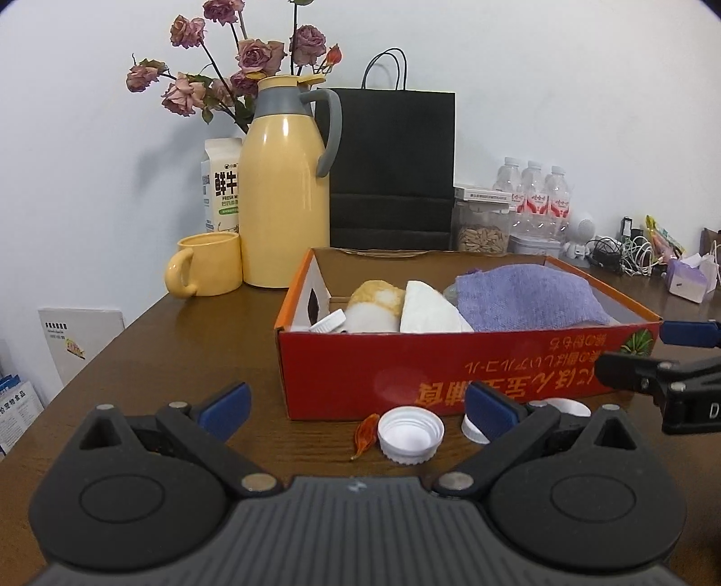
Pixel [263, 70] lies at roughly 41.3 cm from the camera.
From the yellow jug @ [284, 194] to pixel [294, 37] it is 26.9 cm.
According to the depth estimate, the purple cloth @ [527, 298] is 27.3 cm from the camera.
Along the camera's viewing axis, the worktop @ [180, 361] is 28.6 cm out.
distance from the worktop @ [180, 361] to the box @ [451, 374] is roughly 24.3 cm
